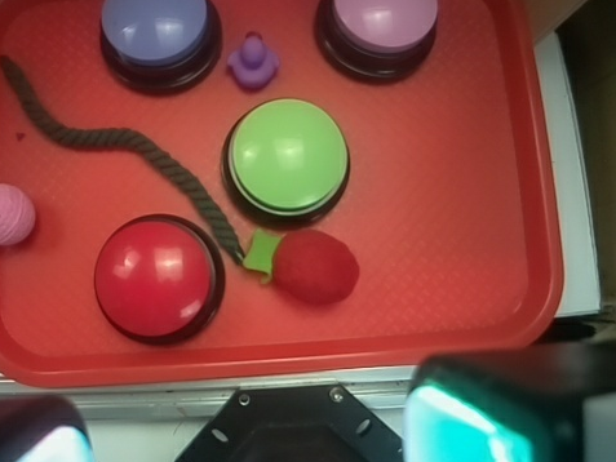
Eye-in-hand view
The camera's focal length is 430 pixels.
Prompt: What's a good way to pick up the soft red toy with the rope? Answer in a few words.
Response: Gently grip its soft red body.

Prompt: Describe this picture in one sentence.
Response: A red tray seen from above holds four coloured domed buttons on black bases, a soft red toy with a dark rope, a small purple toy and part of a pink ball.

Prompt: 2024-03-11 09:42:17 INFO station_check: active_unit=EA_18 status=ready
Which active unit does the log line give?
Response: The active unit is EA_18.

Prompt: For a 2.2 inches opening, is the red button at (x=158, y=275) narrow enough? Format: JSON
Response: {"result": false}

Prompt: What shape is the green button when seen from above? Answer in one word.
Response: Round

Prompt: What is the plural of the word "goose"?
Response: The plural of "goose" is "geese".

